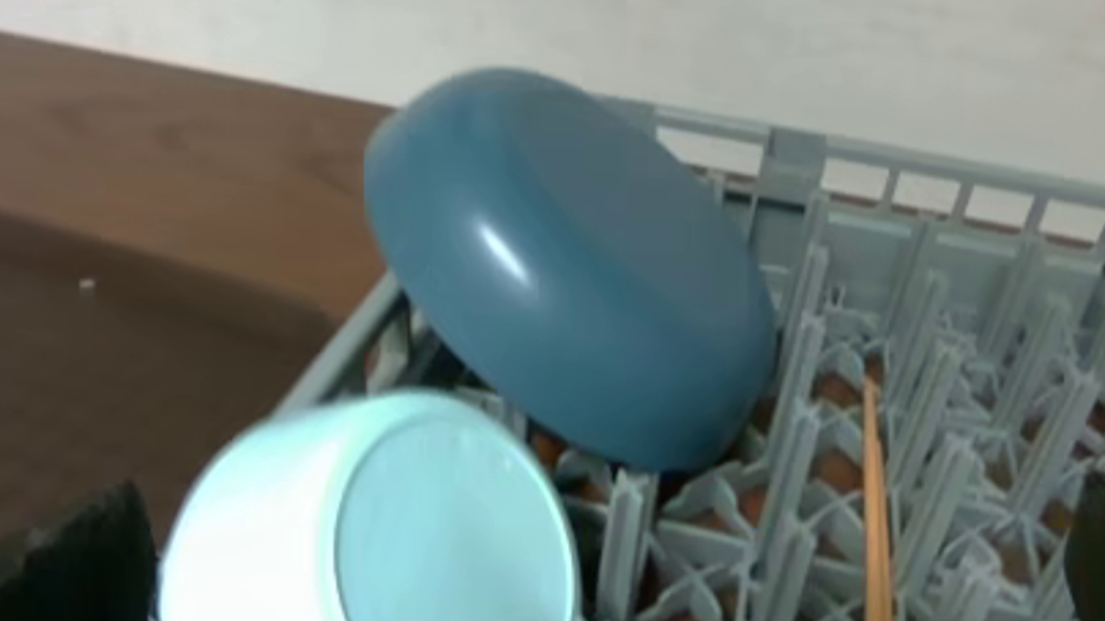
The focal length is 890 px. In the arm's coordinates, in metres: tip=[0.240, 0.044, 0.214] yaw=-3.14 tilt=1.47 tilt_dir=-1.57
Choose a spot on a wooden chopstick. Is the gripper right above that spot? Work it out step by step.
Wooden chopstick: at (879, 584)
Spot straight below the gripper: below the picture
Error right in the picture ≈ 0.111 m
Error up in the picture ≈ 0.158 m
Picture right, in the arm's axes = (cos(yaw), sin(yaw)) = (cos(-3.14), sin(-3.14)) = (-1.000, -0.002)
Picture up, in the arm's axes = (-sin(yaw), cos(yaw)) = (0.002, -1.000)
Move = error right · picture right + error up · picture up = 0.111 · (-1.000, -0.002) + 0.158 · (0.002, -1.000) = (-0.111, -0.158) m
Target = tip + move = (0.240, 0.044) + (-0.111, -0.158) = (0.129, -0.114) m
Distance to move = √((-0.111)² + (-0.158)²) = 0.193 m
Lined up (within 0.02 m)? 0.193 ≥ 0.02, so no
